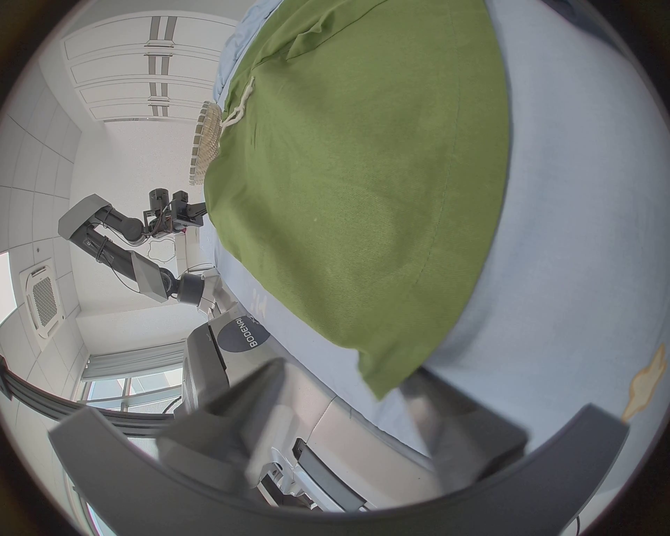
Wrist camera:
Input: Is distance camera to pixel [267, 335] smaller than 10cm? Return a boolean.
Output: false
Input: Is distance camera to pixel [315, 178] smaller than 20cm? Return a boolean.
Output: true
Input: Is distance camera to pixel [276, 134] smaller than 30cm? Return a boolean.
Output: true
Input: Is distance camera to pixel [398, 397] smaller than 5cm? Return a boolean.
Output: false
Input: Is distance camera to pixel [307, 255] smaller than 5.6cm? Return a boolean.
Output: false
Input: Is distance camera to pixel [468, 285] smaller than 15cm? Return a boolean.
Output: true
